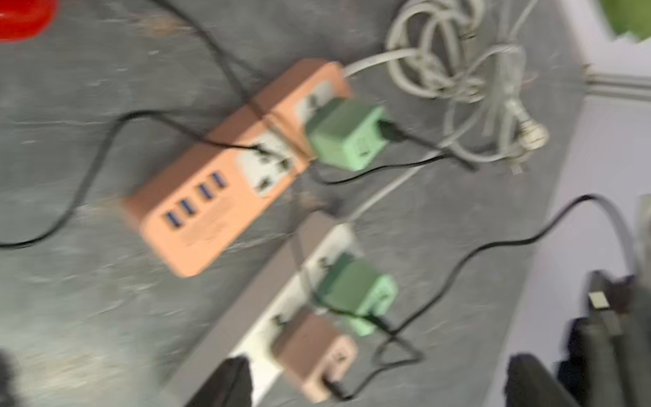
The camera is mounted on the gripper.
What's the camera's distance to pixel column 120, row 373?
A. 167 mm
B. 296 mm
B
What's the camera's distance to pixel column 515, row 170?
A. 601 mm
B. 2489 mm
C. 5067 mm
D. 1223 mm
A
What's the camera's distance to pixel column 190, row 144?
A. 36 mm
B. 72 mm
C. 142 mm
D. 280 mm
D
What's the camera's distance to pixel column 337, row 272?
A. 626 mm
B. 343 mm
C. 188 mm
B
